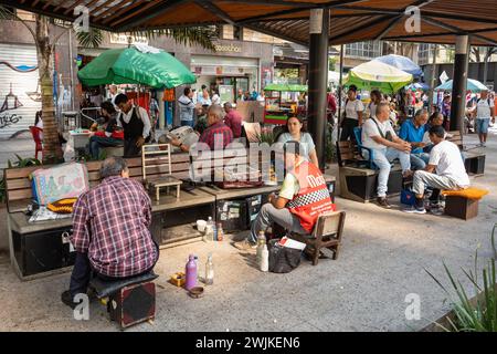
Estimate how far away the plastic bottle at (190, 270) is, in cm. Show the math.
Edge pixels: (191, 254), (191, 289)
Physical span ≈ 33.2 cm
Apparent span = 289 - 254 = 35 px
Focal length ≈ 470 px
Depth = focal length * physical span / apparent span = 470 * 33.2 / 35 = 445.8 cm
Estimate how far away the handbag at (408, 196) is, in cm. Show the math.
Edge pixels: (407, 187), (407, 205)
Physical span ≈ 30.6 cm
Apparent span = 205 - 187 = 18 px
Depth = focal length * physical span / apparent span = 470 * 30.6 / 18 = 799.0 cm
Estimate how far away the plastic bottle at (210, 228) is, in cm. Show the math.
Edge pixels: (211, 216), (209, 240)
Physical span ≈ 30.4 cm
Apparent span = sqrt((211 - 209)^2 + (240 - 216)^2) = 24 px
Depth = focal length * physical span / apparent span = 470 * 30.4 / 24 = 595.3 cm
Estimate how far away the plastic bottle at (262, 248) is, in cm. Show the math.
Edge pixels: (262, 231), (262, 271)
Physical span ≈ 43.6 cm
Apparent span = 271 - 231 = 40 px
Depth = focal length * physical span / apparent span = 470 * 43.6 / 40 = 512.3 cm
